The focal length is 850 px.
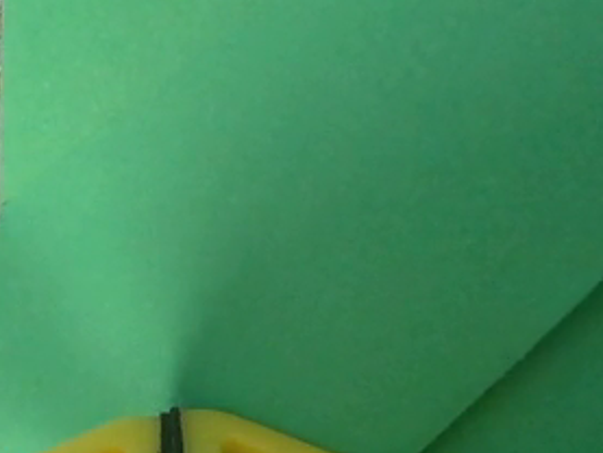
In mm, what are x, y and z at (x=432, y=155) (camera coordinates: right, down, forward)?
(11, -6, 79)

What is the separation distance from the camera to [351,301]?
3.49 inches

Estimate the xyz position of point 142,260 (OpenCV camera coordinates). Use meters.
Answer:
(-0.019, 0.004, 0.103)

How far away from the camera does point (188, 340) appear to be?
0.103 meters

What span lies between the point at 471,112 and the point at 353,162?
0.042ft

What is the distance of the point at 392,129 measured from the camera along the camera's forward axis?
8.0cm

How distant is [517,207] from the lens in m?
0.077

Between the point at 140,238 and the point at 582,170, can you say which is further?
the point at 140,238

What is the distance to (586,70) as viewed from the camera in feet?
0.228

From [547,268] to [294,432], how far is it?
0.035 meters

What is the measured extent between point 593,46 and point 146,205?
0.170 ft

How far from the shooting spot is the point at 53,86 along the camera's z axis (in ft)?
0.304

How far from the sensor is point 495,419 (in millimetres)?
85

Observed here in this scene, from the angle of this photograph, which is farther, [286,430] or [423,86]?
[286,430]

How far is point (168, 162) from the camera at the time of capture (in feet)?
0.312

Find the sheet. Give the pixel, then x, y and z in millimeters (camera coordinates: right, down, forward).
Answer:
(336, 46), at (3, -17, 79)

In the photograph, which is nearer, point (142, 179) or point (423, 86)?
point (423, 86)
